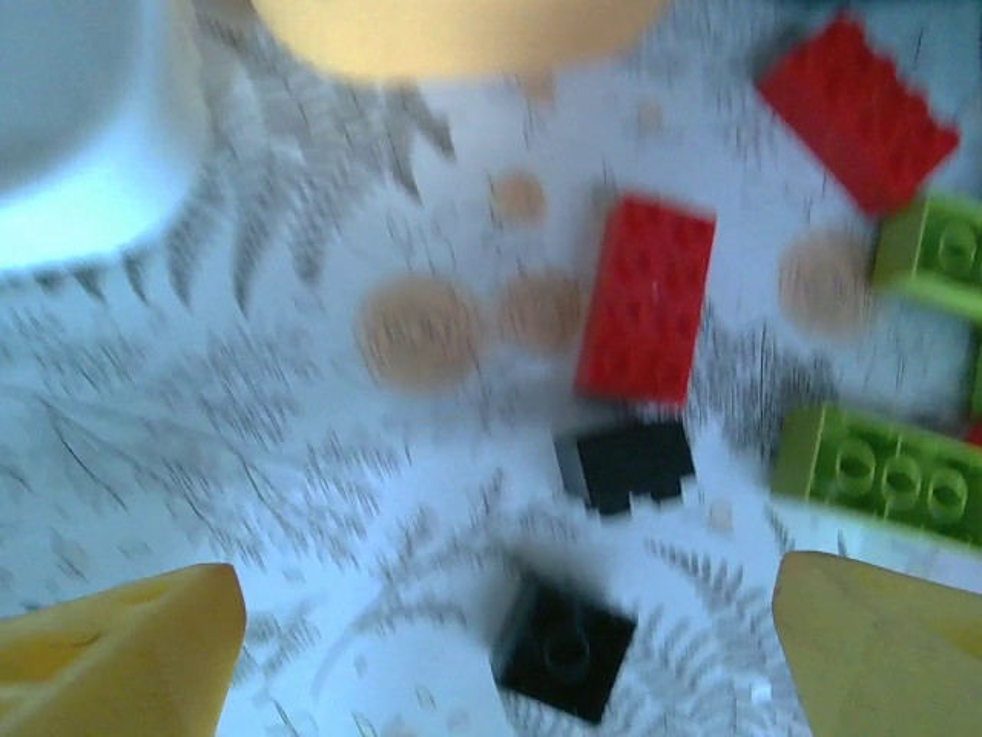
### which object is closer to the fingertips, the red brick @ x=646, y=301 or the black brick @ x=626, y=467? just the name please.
The black brick

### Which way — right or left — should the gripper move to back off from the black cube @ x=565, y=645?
Left

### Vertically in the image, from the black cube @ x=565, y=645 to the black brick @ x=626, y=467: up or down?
Up

